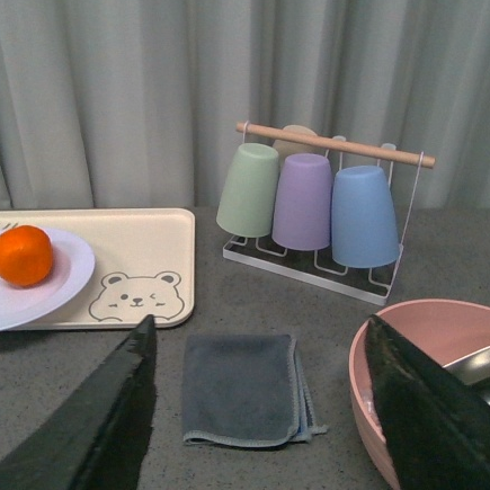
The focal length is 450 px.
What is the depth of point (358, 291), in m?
0.573
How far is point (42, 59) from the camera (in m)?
0.648
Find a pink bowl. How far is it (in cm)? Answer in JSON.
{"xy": [448, 329], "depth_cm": 42.3}
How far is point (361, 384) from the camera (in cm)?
38.9
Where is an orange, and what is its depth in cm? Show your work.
Pixel: (24, 248)
Edge pixels: (22, 225), (22, 286)
Size in pixels = 286 - 225 = 61 px
True size ≈ 7.7 cm
Distance from the camera = focal length × true size / size in pixels = 450 × 7.7 / 61 = 56.8 cm
